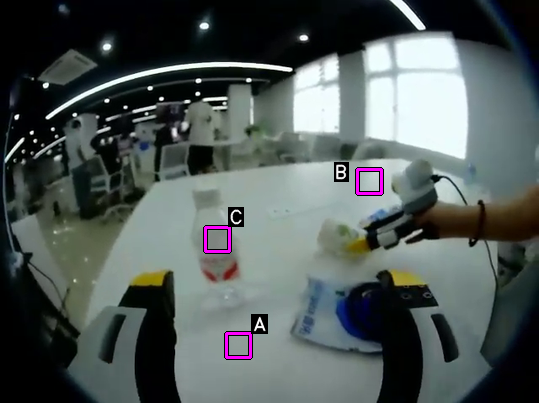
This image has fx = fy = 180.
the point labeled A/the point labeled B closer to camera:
the point labeled A
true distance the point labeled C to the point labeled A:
14.0 cm
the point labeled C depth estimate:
17.8 cm
